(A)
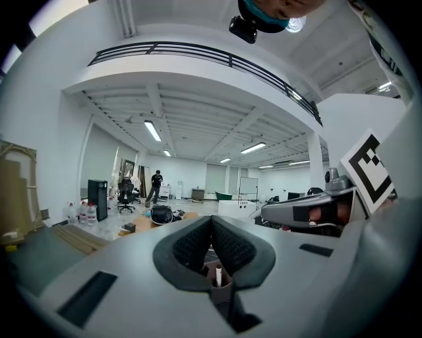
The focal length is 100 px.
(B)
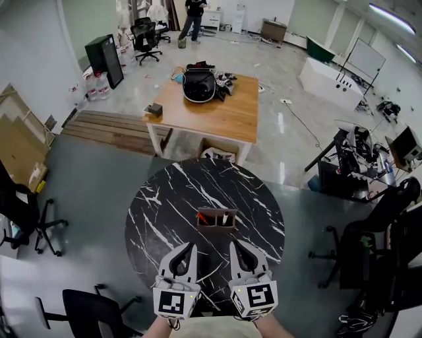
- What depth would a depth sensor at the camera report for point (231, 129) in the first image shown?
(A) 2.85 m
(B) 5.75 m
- (A)
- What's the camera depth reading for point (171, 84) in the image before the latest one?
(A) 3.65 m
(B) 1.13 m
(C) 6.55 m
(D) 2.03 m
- (B)
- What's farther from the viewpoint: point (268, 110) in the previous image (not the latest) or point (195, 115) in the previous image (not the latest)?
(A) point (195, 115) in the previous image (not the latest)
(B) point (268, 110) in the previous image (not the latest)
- (A)
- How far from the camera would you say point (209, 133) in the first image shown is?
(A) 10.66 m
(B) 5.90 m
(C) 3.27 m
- (C)
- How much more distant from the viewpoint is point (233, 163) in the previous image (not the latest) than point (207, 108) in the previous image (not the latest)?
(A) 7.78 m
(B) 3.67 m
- (B)
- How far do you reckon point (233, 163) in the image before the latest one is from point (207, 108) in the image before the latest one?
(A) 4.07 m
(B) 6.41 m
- (A)
